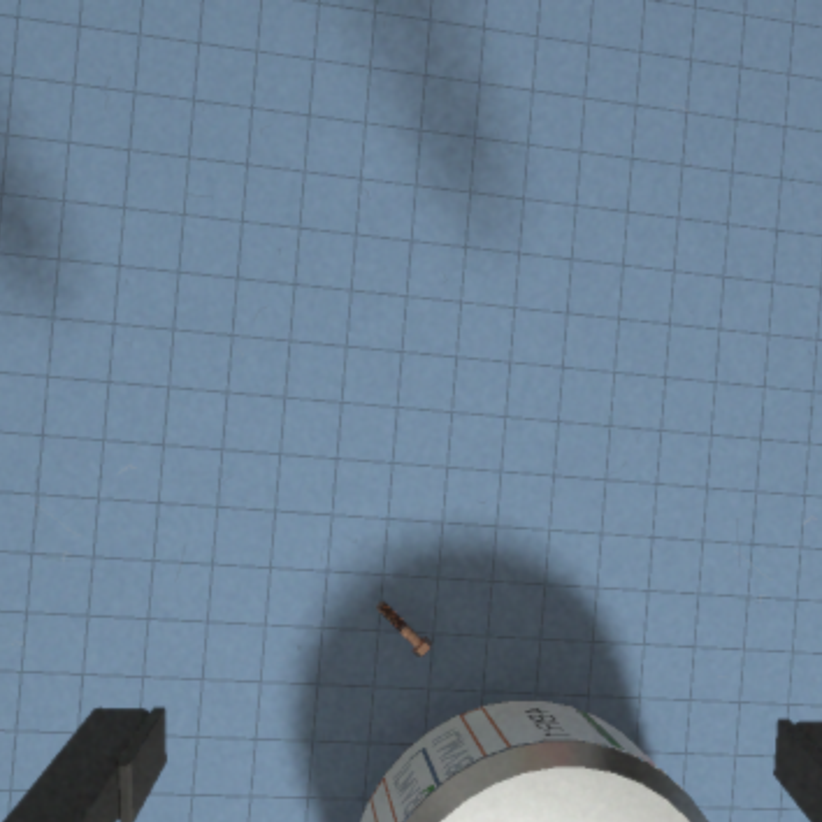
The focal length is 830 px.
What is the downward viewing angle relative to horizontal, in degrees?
81

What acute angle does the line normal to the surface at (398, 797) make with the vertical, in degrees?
90

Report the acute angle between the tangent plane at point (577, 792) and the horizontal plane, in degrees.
0

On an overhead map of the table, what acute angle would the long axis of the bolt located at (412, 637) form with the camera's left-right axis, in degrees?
46

